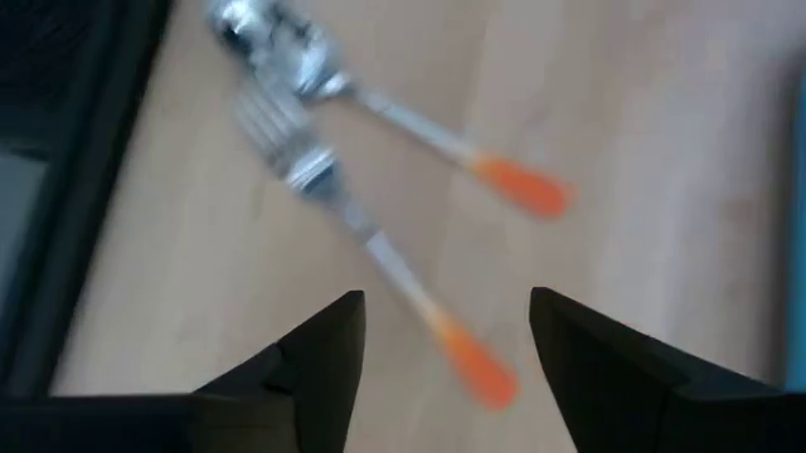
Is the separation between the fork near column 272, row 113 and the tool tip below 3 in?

no

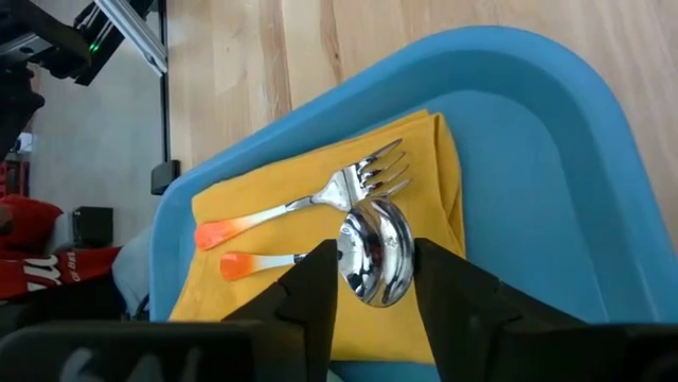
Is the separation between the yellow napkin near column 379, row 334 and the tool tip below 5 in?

yes

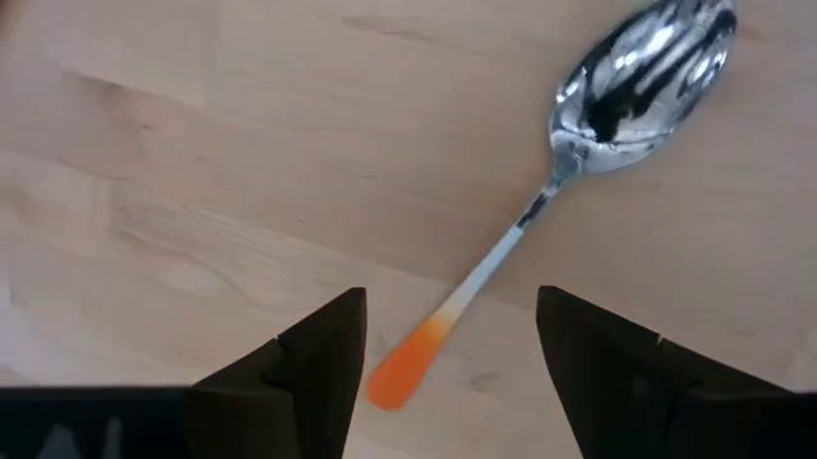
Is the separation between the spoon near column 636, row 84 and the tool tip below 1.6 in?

no

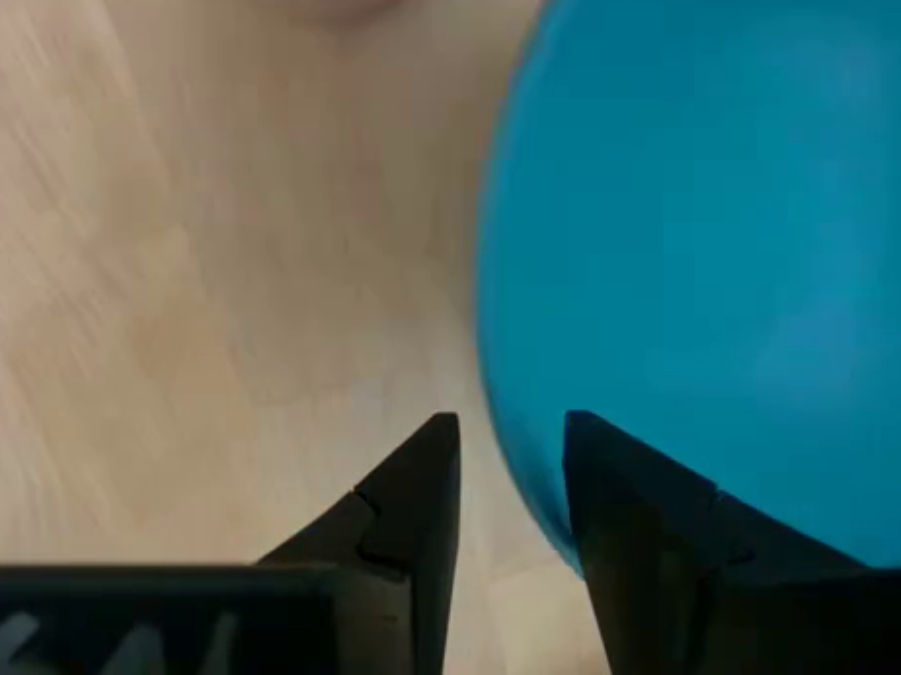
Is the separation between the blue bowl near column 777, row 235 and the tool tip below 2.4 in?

no

